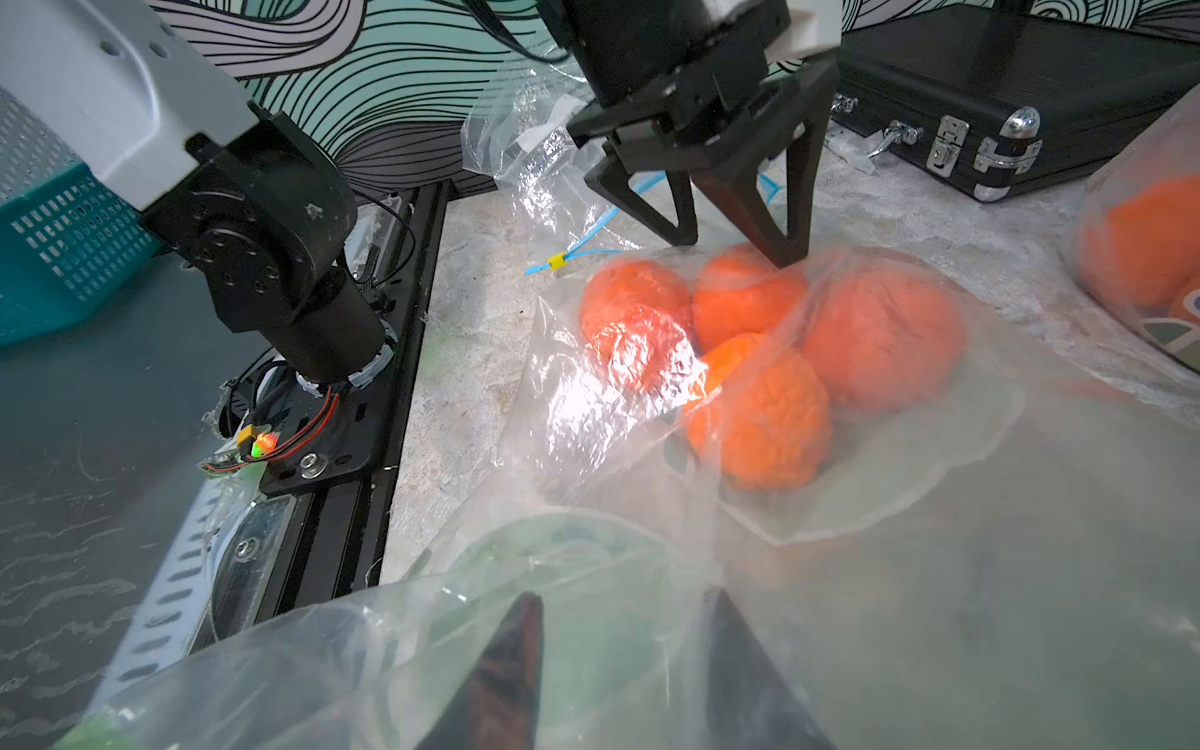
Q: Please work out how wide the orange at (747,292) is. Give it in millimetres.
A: 58 mm
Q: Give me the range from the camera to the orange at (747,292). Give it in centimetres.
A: That's 22.0 cm.
